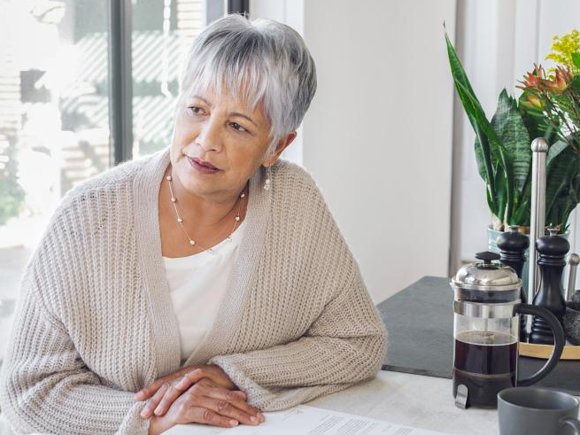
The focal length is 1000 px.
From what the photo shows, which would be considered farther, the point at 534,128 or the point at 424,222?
the point at 424,222

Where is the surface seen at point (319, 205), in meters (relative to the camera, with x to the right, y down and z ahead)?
(0.06, -0.02, 1.94)

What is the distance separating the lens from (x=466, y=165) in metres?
4.35

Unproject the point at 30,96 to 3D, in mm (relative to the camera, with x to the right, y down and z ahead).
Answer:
(-711, -333, 2684)

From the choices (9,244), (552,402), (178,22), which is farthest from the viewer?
(178,22)

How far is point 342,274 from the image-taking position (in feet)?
6.21

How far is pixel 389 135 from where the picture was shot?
13.2 feet

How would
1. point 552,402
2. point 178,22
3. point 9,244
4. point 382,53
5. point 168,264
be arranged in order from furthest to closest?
point 382,53 → point 178,22 → point 9,244 → point 168,264 → point 552,402

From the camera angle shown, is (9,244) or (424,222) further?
(424,222)

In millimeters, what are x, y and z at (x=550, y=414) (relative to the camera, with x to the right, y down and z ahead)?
(329, 250, 1304)

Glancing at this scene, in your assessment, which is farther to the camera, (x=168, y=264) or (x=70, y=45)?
(x=70, y=45)

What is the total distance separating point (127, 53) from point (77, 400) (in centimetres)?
156

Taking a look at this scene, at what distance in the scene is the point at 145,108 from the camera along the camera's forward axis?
3.12 metres

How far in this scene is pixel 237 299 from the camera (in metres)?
1.78

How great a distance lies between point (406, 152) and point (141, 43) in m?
1.43

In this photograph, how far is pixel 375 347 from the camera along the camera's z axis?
178cm

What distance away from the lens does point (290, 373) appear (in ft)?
5.46

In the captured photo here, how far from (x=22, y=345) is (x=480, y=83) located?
2.84 metres

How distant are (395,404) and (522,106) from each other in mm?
708

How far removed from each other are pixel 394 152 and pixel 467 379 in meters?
2.50

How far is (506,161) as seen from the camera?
6.74 feet

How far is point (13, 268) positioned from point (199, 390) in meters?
1.30

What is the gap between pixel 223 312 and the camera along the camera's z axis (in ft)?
5.81
